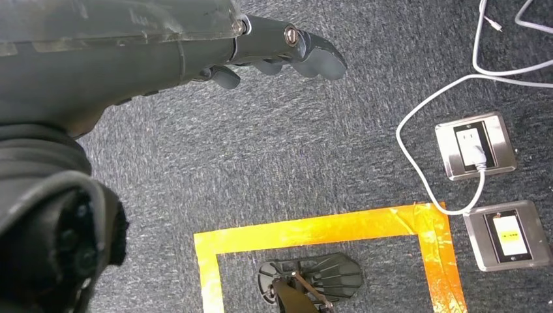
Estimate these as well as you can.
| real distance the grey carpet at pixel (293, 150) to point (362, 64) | 228 millimeters. |
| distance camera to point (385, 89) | 562 millimeters. |
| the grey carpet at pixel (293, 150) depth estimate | 611 millimeters. |
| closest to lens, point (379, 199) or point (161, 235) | Point (379, 199). |
